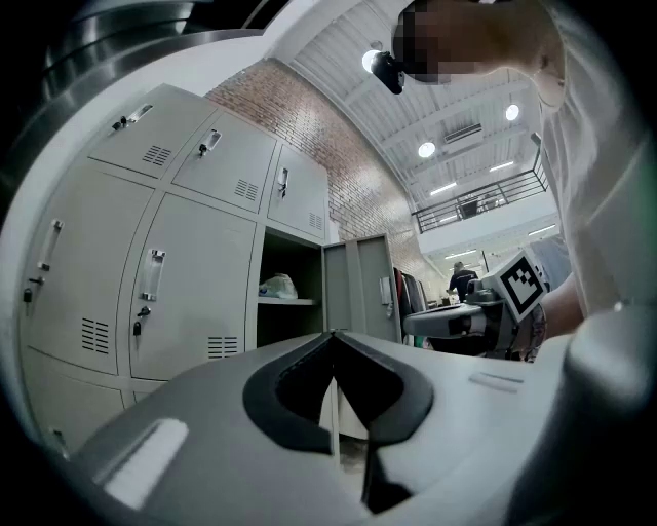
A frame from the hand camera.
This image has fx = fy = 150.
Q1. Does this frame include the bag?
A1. yes

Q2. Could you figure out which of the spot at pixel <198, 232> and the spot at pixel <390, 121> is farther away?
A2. spot at pixel <390, 121>

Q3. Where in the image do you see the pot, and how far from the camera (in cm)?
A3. not in the image

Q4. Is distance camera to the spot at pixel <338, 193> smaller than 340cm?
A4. yes

